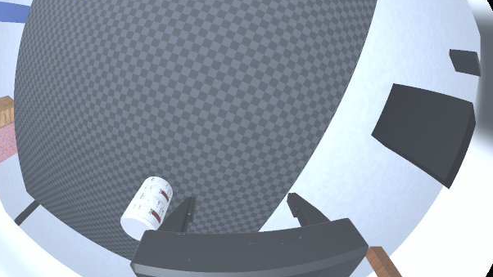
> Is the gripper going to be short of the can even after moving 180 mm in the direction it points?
No.
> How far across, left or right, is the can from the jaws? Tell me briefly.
Roughly 140 mm left.
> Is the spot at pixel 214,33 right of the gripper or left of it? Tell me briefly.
left
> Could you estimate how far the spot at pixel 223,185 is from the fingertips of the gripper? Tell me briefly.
The gap is 225 mm.
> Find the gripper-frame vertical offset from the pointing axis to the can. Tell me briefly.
Offset is 99 mm down.
